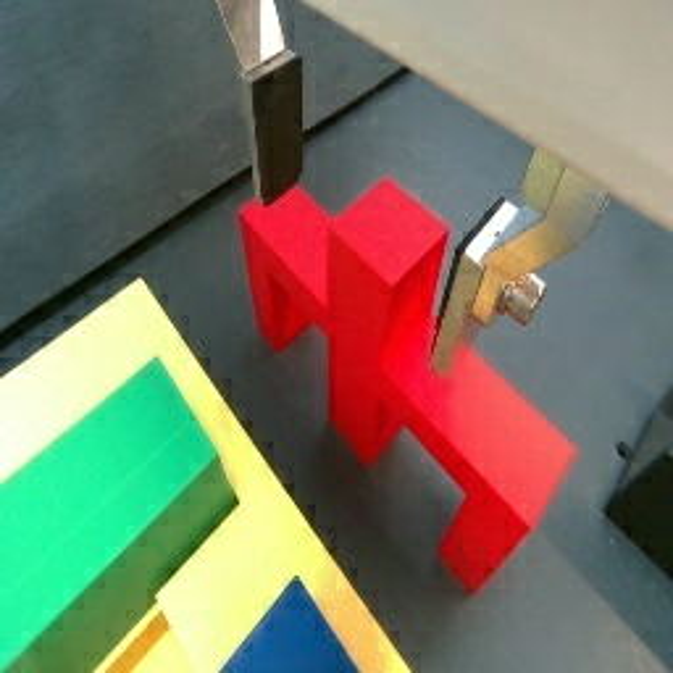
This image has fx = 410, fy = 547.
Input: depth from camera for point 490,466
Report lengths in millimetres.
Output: roughly 135 millimetres
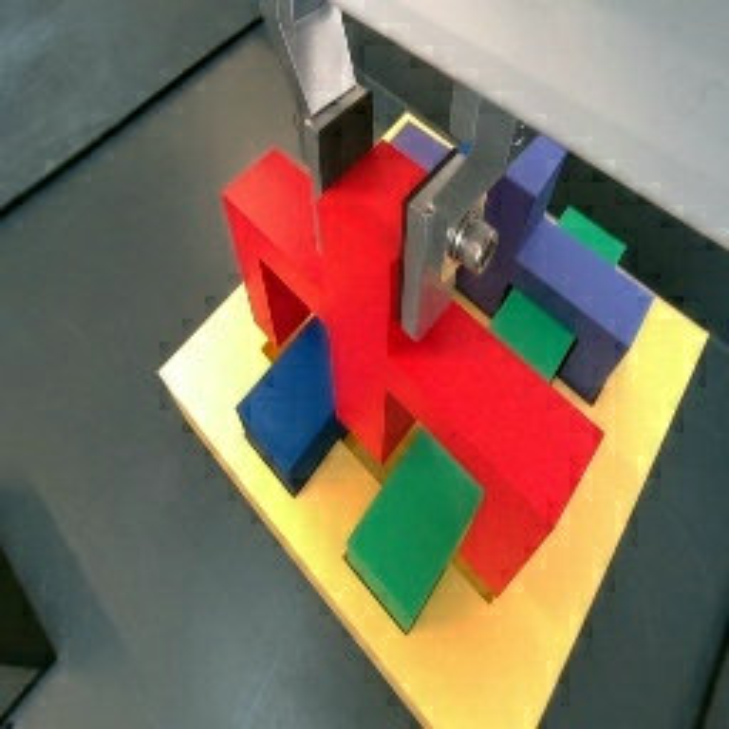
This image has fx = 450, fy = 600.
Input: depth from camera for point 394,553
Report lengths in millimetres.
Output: roughly 189 millimetres
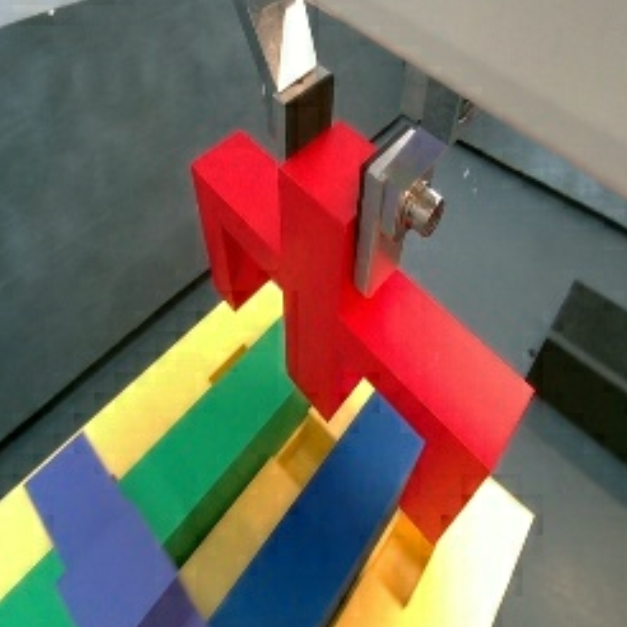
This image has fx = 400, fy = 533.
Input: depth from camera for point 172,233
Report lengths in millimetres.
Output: roughly 374 millimetres
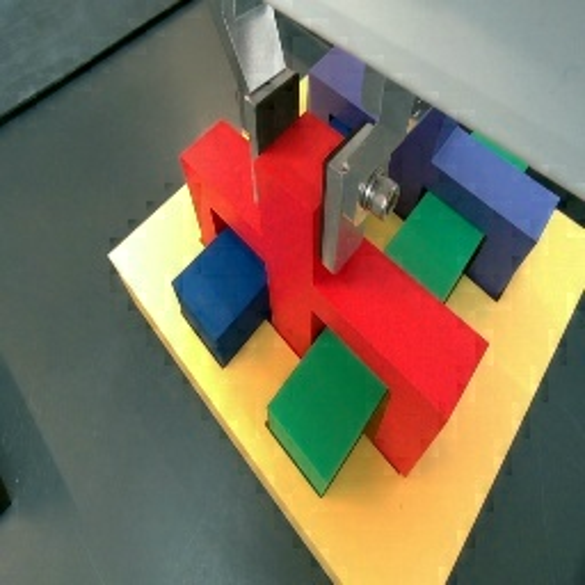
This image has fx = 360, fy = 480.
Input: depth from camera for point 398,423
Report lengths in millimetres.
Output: roughly 156 millimetres
